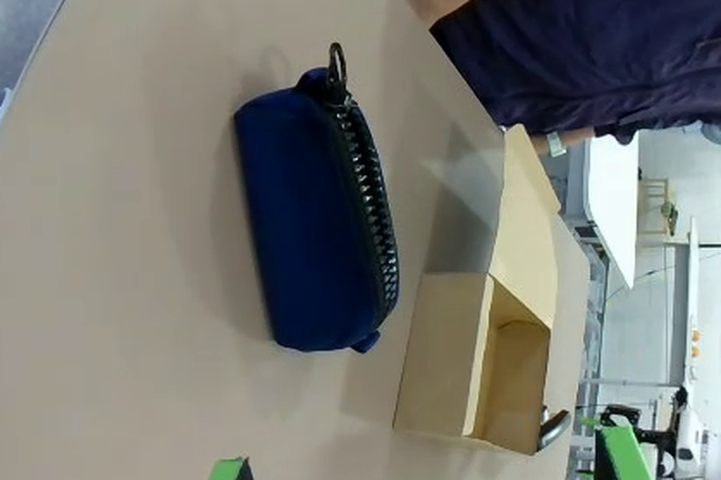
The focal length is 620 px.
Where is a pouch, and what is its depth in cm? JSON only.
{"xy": [314, 221], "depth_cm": 46.1}
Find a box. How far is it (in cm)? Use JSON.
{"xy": [448, 358], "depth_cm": 66.5}
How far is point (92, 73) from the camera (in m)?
0.349
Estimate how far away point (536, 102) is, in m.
0.905
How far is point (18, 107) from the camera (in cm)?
30.6
